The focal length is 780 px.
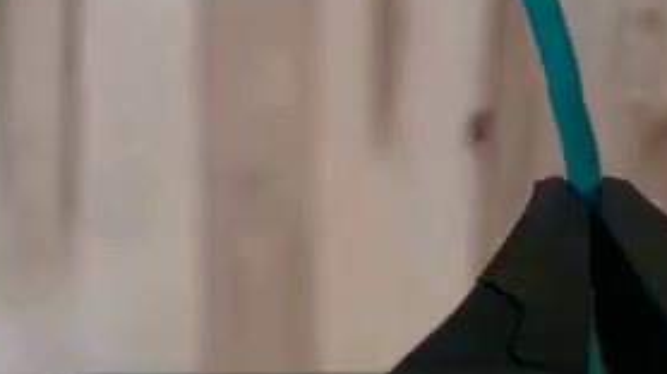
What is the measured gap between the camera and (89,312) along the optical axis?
307mm

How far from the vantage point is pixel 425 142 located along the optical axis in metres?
0.219

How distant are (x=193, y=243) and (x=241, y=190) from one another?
0.093 feet

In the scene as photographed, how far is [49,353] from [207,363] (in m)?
0.072

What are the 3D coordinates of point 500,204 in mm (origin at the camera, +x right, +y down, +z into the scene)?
(46, 5, 213)

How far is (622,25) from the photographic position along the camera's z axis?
18.2 centimetres

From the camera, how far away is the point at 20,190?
1.011 ft

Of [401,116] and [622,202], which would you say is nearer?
[622,202]

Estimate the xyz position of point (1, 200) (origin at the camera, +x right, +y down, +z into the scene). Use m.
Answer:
(-0.117, 0.003, 0.315)

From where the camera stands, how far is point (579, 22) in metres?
0.187

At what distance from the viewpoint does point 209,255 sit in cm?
27.2

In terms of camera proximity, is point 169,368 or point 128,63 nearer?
point 128,63

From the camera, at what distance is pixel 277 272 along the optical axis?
10.20 inches

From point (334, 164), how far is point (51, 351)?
0.148m

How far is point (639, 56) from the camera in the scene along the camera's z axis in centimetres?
18.2

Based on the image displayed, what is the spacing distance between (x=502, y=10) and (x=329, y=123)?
0.064m

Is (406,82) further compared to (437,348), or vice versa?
(406,82)

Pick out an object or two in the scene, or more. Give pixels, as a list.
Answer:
- teal cord (577, 152)
